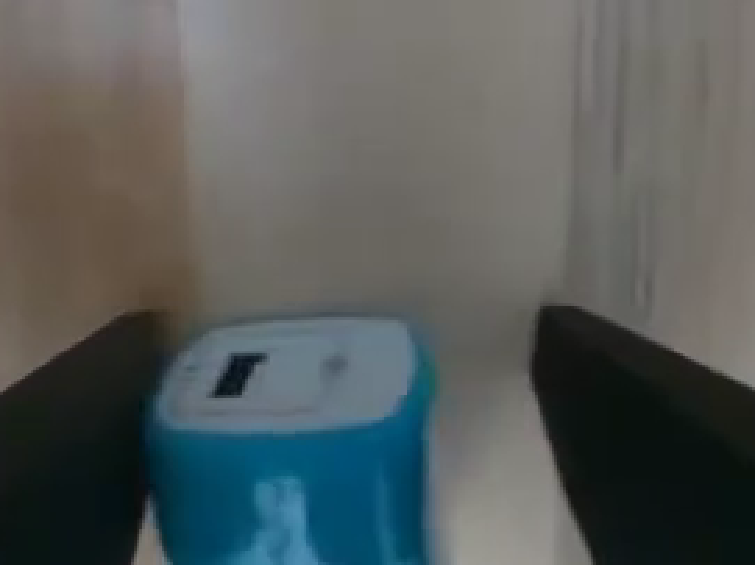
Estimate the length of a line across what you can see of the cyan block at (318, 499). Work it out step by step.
Actual span ≈ 2.6 cm
Edges: (152, 501), (428, 499)
Span in pixels = √((428 - 152)² + (501 - 499)²) = 276 px
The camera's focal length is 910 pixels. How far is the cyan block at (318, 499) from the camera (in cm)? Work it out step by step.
Distance = focal length · actual span / span in pixels = 910 · 2.6 / 276 = 8.6 cm
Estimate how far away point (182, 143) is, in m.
0.103
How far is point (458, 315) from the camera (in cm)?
10.8
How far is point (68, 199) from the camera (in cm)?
10.5
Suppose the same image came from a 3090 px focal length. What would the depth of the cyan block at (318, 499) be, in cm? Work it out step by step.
Distance = focal length · actual span / span in pixels = 3090 · 2.6 / 276 = 29.1 cm
